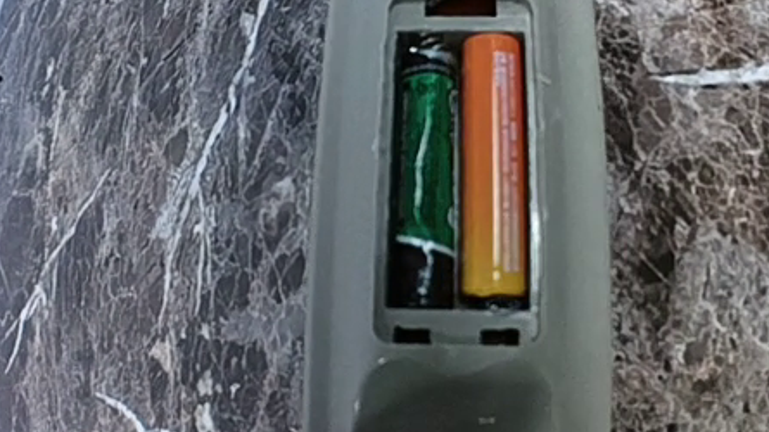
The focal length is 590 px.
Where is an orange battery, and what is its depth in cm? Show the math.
Pixel: (495, 137)
Edges: (495, 33), (495, 303)
Span in the image = 303 − 33 = 270 px
Actual span ≈ 4.4 cm
Distance from the camera = focal length × actual span / span in the image = 590 × 4.4 / 270 = 9.6 cm
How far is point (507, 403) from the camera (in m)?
0.080
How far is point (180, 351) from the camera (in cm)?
20.7
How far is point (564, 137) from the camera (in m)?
0.094
